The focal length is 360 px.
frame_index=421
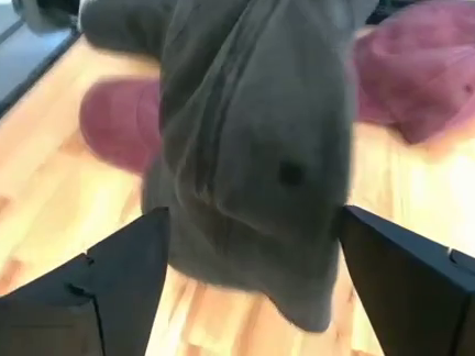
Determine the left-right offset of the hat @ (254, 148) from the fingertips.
Left: 2 mm.
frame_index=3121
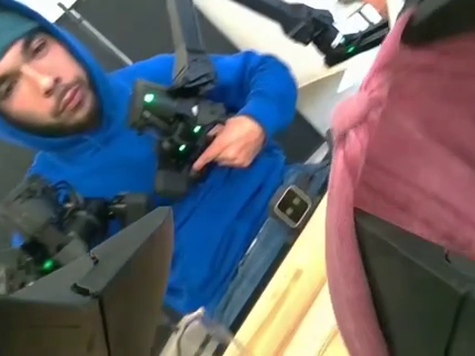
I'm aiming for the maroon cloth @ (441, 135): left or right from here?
Right.
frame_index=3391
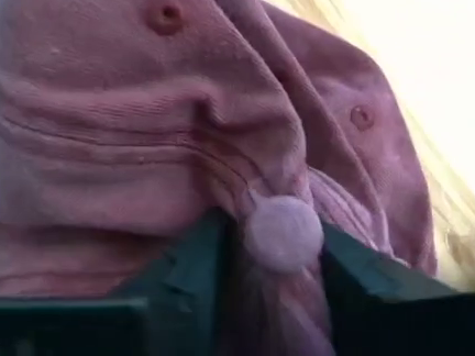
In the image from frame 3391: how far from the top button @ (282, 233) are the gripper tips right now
Approx. 33 mm.
